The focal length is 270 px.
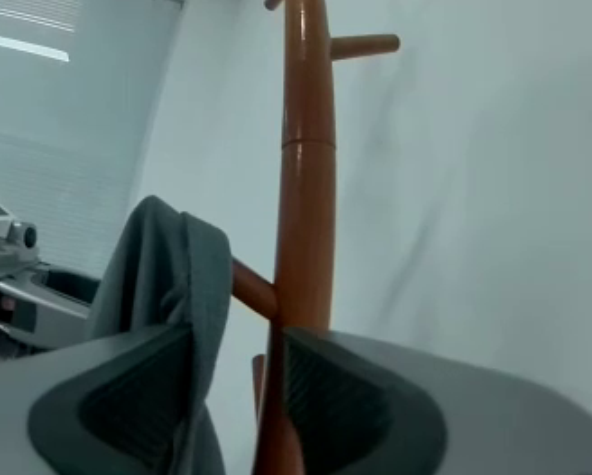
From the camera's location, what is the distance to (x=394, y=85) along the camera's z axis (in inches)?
14.96

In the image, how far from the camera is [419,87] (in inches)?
13.64

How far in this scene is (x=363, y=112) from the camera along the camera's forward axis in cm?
42.8

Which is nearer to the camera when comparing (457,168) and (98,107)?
(457,168)

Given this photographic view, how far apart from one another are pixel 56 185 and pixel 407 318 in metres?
1.048

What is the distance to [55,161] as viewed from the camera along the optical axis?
26.88 inches

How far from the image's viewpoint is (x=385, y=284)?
378 millimetres

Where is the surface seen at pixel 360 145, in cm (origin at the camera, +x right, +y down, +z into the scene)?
(10.7, -14.6, 43.1)

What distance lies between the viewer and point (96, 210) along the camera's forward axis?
794 mm

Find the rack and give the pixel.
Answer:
(302, 186)

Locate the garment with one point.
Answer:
(174,259)

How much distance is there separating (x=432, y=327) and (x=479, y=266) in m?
0.089

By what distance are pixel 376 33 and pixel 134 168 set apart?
87.1 cm

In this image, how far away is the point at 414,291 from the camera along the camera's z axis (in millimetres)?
344

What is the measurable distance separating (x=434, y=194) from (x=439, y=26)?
9.52 inches

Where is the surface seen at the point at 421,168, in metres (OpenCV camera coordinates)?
(0.166, -0.085, 0.347)

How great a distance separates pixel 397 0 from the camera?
1.186ft

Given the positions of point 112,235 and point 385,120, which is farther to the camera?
point 112,235

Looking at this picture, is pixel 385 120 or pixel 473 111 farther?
pixel 385 120
